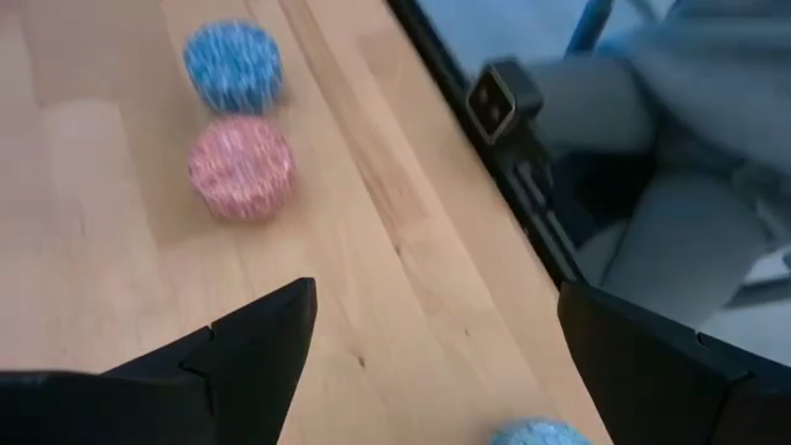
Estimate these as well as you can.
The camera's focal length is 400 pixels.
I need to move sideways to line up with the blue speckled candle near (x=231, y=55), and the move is 13 centimeters to the left.
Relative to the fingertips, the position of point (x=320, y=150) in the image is higher.
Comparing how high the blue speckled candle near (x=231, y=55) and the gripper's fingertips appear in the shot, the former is higher.
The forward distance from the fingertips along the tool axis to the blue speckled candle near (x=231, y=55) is 21 centimeters.
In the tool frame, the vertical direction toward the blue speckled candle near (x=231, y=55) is up.
